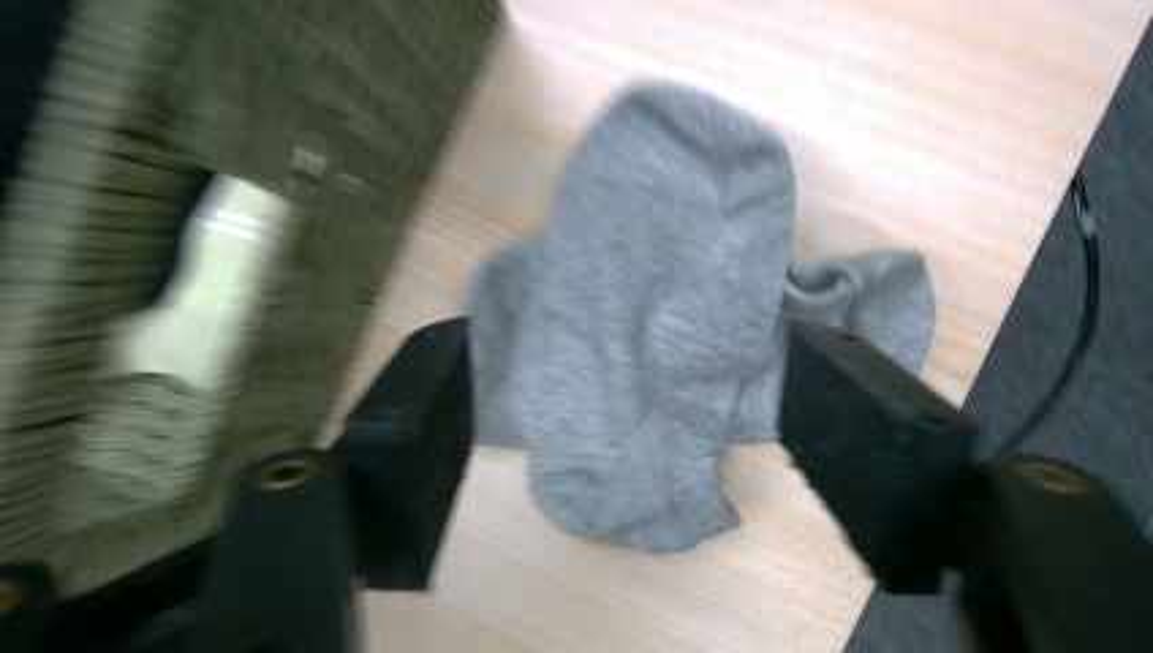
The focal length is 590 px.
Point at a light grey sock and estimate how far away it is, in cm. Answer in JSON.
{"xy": [629, 308], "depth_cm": 18.8}
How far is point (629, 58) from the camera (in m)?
0.198
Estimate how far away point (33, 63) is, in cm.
17.9
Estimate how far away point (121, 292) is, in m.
0.104
